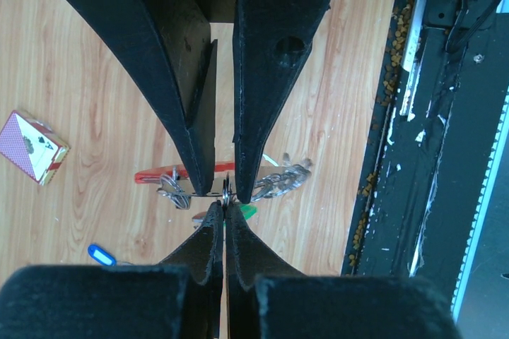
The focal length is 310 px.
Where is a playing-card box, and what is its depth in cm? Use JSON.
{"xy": [27, 143], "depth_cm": 42.3}
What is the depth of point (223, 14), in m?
0.126
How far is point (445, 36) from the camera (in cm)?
35.5
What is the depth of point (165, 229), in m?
0.428
